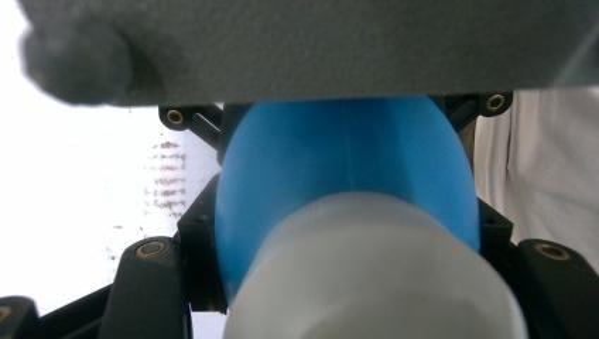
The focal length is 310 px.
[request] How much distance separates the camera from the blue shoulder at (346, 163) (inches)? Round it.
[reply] It's 3 in away.
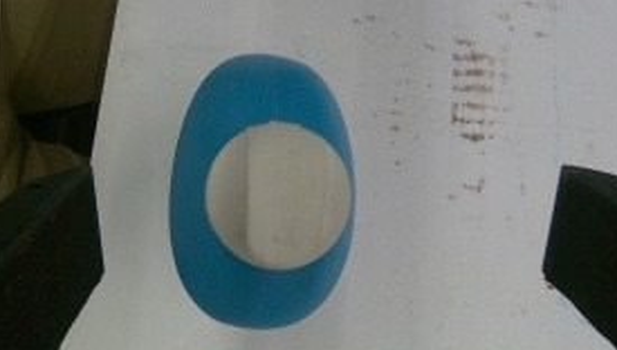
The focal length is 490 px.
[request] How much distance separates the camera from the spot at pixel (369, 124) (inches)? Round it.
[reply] It's 12 in away.
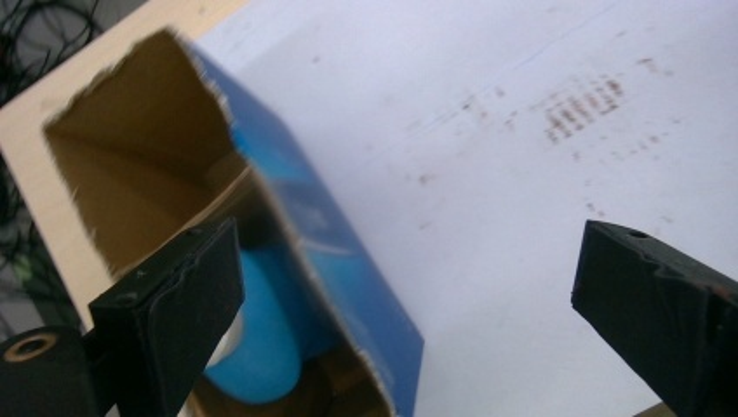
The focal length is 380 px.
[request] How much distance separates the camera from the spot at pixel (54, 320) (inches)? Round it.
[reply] It's 46 in away.
